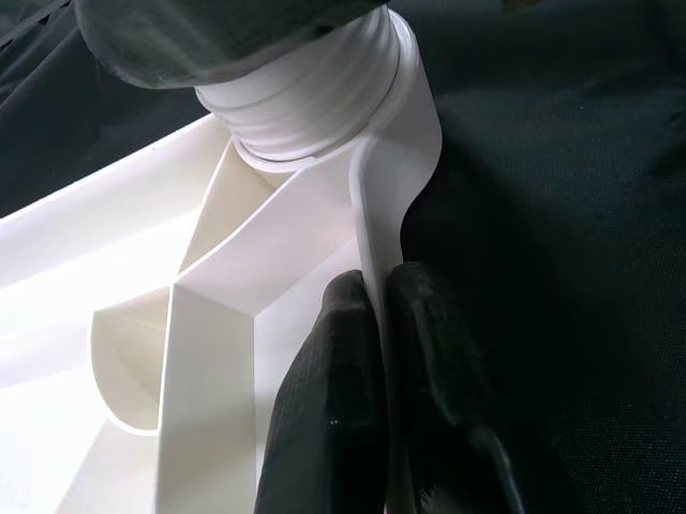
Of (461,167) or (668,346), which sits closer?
(668,346)

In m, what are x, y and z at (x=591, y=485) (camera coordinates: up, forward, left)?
(-0.045, 0.084, -0.047)

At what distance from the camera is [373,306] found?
0.258ft

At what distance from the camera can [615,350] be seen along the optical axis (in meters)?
0.09

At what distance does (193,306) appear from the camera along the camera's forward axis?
133mm

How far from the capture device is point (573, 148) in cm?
11.6

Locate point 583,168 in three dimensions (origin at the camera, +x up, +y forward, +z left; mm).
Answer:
(22, 113, -61)

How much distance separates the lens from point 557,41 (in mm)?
129

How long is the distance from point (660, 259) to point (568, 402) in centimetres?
3.8

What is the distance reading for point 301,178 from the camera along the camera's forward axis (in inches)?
4.14

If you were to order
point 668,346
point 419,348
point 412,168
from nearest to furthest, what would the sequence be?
point 419,348 → point 668,346 → point 412,168

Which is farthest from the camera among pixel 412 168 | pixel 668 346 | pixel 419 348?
pixel 412 168

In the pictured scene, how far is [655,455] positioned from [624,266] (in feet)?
0.13

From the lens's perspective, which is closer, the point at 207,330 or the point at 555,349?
the point at 555,349

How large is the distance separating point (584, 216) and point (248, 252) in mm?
90

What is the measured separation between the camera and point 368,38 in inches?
3.49

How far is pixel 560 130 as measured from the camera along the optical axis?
4.72 inches

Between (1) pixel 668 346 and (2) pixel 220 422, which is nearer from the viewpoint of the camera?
(1) pixel 668 346

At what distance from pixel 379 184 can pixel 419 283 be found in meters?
0.04

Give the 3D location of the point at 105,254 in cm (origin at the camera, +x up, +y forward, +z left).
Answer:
(0.0, 19.8, 10.9)

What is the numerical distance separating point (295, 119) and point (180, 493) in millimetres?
90

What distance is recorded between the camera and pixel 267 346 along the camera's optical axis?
14.0 centimetres
